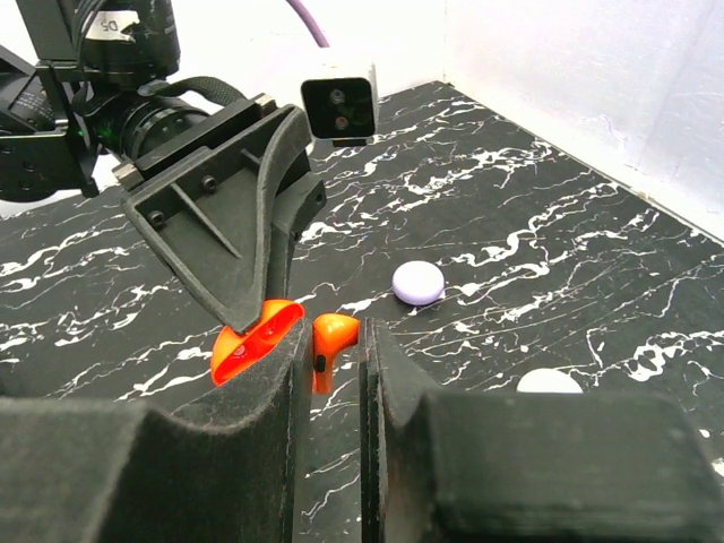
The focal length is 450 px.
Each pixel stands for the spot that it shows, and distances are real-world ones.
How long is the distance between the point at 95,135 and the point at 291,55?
493 millimetres

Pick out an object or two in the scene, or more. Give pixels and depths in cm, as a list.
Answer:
- lilac case [419, 281]: 41.9 cm
- red earbud [332, 337]: 14.0 cm
- white case [549, 381]: 33.9 cm

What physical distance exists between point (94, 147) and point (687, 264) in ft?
1.670

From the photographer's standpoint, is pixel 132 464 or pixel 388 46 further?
pixel 388 46

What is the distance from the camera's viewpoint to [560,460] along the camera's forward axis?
0.031 meters

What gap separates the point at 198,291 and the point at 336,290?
0.871 ft

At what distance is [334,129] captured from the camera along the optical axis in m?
0.273

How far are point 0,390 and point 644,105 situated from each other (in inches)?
28.30

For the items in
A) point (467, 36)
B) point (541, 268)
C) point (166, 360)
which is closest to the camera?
point (166, 360)

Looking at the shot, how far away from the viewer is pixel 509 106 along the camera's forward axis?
2.211 feet

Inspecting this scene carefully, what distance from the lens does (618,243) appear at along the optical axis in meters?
0.461

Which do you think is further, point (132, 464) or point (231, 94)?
point (231, 94)

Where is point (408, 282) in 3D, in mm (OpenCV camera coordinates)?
(43, 6, 421)

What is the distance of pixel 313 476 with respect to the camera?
321mm

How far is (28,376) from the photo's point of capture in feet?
1.328

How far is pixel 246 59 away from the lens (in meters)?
0.639

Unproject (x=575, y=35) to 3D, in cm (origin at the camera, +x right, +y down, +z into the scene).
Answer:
(26.3, -29.7, 54.5)

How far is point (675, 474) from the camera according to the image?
0.031m
